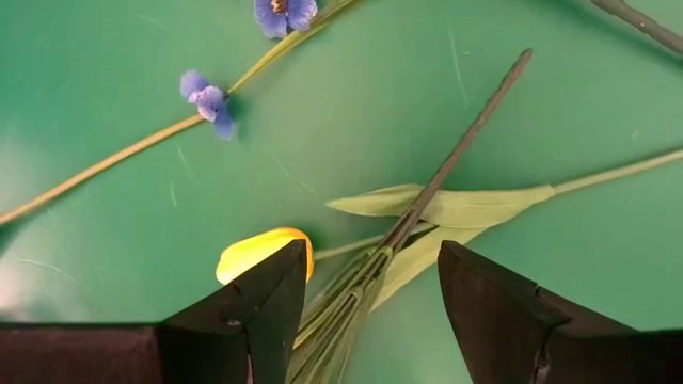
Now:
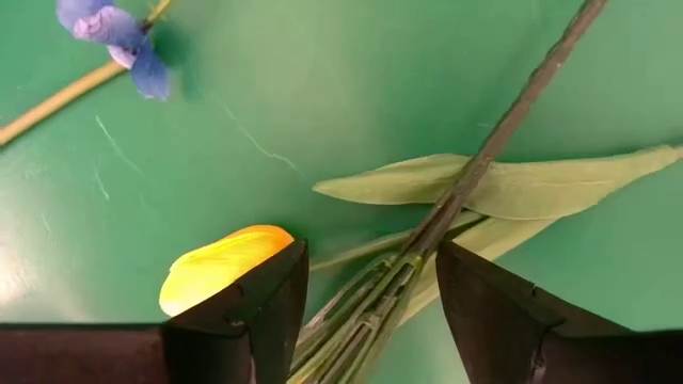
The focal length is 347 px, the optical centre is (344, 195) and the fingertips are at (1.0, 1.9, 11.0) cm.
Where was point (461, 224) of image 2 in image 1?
[421, 230]
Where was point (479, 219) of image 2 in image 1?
[433, 227]
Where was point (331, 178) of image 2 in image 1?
[336, 197]
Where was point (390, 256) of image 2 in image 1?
[372, 249]
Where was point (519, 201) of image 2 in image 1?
[456, 215]
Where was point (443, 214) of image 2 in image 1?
[408, 223]
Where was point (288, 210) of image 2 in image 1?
[304, 218]
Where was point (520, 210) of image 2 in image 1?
[457, 222]
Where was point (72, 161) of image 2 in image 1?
[154, 178]
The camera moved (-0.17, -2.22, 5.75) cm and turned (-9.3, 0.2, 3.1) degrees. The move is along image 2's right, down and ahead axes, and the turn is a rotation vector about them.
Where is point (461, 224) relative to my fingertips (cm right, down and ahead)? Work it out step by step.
In image 1: (421, 230)
Lens distortion: small
Without the rotation = (421, 230) rotated by (9.3, -0.2, -3.1) degrees = (420, 169)
Shift in y = 169 − 224 = -55 px
Pixels from centre = 169 − 195 = -26 px
Depth = (focal length × move down − pixels from centre × move ahead) ÷ shift = (347 × (-2.22) − (-26) × 5.75) ÷ (-55) = (-770.34 − (-149.5)) ÷ (-55) = -620.84 ÷ (-55) = 11.3 cm
Right of the camera = (x − centre x) × depth ÷ focal length = (461 − 344) × 11.3 ÷ 347 = 3.8 cm
Down from the camera = (y − centre y) × depth ÷ focal length = (224 − 195) × 11.3 ÷ 347 = 0.9 cm
Offset = (right, down, depth) − fingertips = (3.8, 0.9, 11.3) − (1.0, 1.9, 11.0) = (2.8, -1.0, 0.3) cm
If I closed now, would that point be between the fingertips? maybe
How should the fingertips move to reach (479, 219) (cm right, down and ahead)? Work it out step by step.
In image 1: (433, 227)
Lens distortion: small
Without the rotation = (433, 227) rotated by (9.3, -0.2, -3.1) degrees = (432, 166)
Shift in y = 166 − 219 = -53 px
Pixels from centre = 166 − 195 = -29 px
Depth = (focal length × move down − pixels from centre × move ahead) ÷ shift = (347 × (-2.22) − (-29) × 5.75) ÷ (-53) = (-770.34 − (-166.75)) ÷ (-53) = -603.59 ÷ (-53) = 11.4 cm
Right of the camera = (x − centre x) × depth ÷ focal length = (479 − 344) × 11.4 ÷ 347 = 4.4 cm
Down from the camera = (y − centre y) × depth ÷ focal length = (219 − 195) × 11.4 ÷ 347 = 0.8 cm
Offset = (right, down, depth) − fingertips = (4.4, 0.8, 11.4) − (1.0, 1.9, 11.0) = (3.4, -1.1, 0.4) cm
If I closed now, would that point be between the fingertips? maybe
